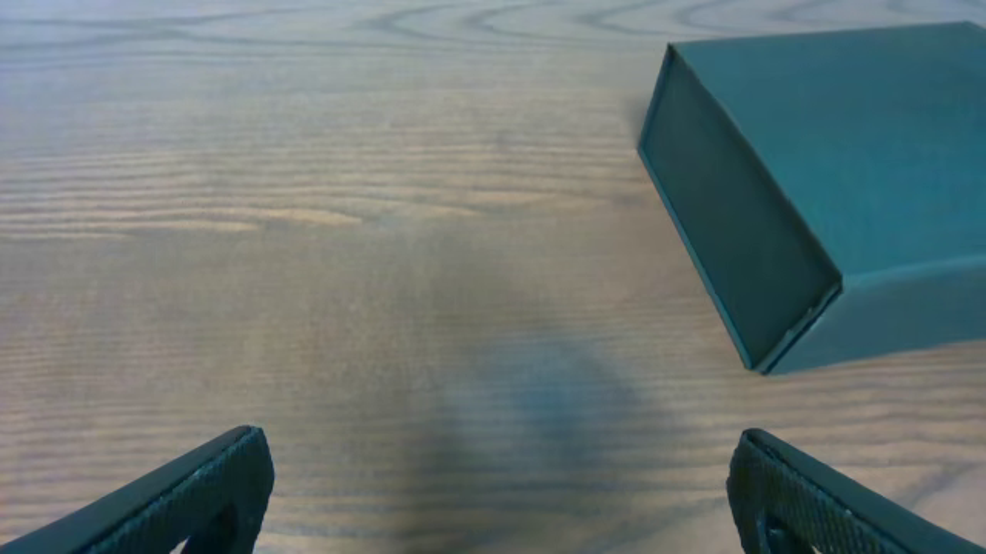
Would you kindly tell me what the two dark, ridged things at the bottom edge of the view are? They appear to be the fingers of the gripper.
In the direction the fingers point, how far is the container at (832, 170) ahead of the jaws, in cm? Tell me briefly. Around 15.0cm to go.
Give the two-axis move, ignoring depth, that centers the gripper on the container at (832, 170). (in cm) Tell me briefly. 15.0cm right and 1.8cm up should do it.
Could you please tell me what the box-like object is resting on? It is resting on a wooden surface.
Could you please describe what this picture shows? A wooden surface with visible grain is seen from above, with a dark teal box-like object at the upper right and two dark gripper fingers at the bottom corners.
